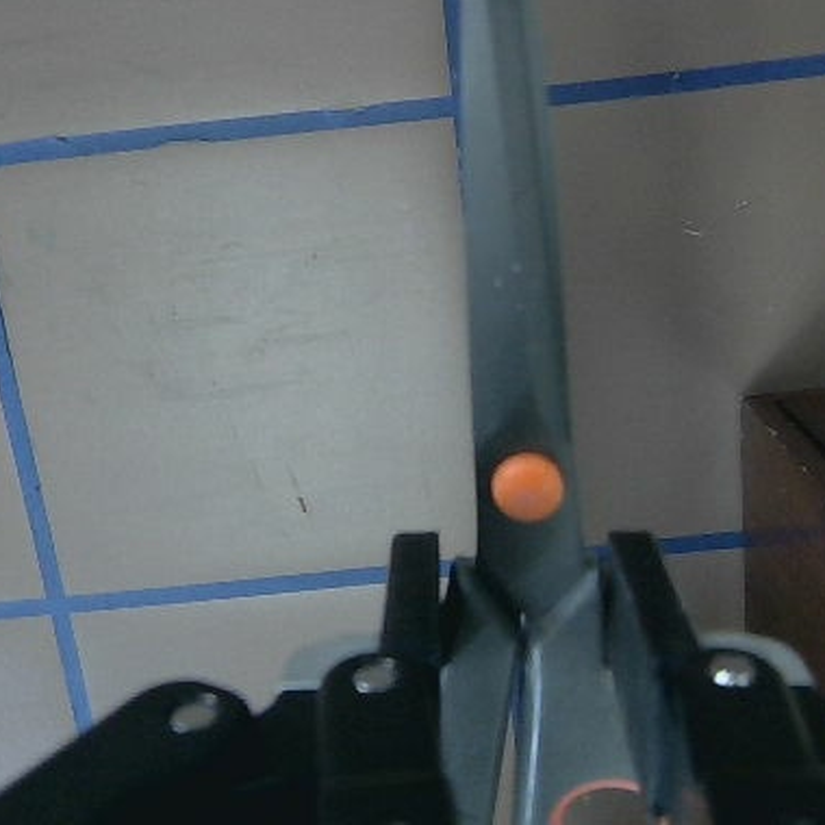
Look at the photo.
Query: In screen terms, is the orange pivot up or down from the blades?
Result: down
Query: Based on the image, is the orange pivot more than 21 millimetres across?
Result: no
